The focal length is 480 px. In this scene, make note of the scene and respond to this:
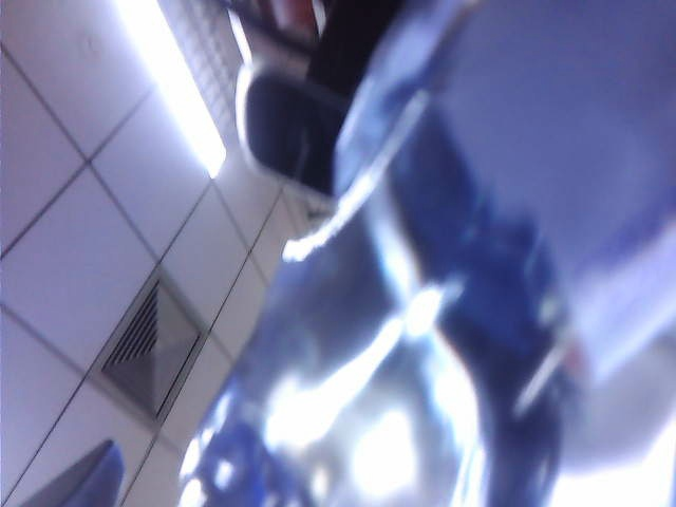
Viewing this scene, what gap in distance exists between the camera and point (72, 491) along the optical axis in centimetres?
7.7

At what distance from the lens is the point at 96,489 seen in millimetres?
82
